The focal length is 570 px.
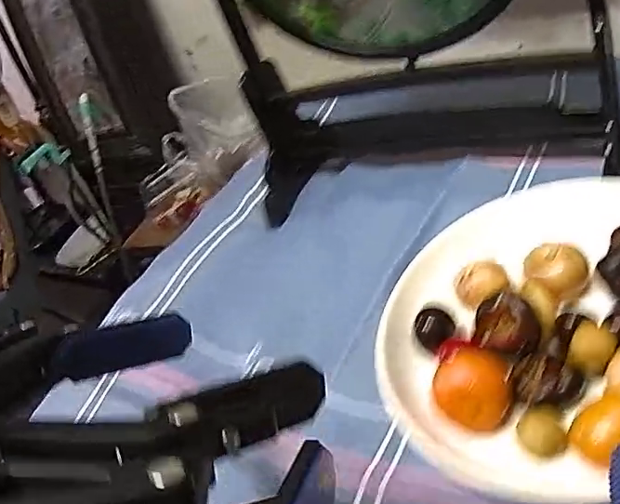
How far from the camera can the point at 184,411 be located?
0.126m

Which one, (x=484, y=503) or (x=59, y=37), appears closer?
(x=484, y=503)

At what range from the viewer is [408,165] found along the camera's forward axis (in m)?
0.570

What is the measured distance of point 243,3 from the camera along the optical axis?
1.750ft

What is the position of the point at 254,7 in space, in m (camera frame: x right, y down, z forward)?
(-0.066, -0.233, 0.521)

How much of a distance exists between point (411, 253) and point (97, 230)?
1.954m

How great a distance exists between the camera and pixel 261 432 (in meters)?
0.142

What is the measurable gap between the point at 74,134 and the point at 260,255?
1550mm

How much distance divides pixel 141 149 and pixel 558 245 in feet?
5.005

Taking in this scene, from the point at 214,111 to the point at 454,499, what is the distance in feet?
3.663

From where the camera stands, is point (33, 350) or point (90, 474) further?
point (33, 350)

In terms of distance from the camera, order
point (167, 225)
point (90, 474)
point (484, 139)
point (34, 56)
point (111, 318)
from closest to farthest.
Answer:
point (90, 474), point (484, 139), point (111, 318), point (167, 225), point (34, 56)

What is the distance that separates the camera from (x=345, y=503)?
32.1 cm

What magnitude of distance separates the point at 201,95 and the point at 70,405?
2.848 ft

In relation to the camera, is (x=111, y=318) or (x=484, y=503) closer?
(x=484, y=503)

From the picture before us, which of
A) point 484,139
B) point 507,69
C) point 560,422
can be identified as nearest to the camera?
point 560,422

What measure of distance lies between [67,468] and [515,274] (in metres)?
0.343

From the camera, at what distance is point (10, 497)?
0.101 m

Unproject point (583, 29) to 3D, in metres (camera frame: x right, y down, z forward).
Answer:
(0.508, -0.457, 0.977)

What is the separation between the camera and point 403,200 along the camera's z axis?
1.733ft

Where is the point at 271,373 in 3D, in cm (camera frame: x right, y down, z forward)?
(-1.1, 3.3, 15.5)

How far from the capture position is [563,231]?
1.277 ft

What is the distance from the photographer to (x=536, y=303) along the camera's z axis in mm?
320
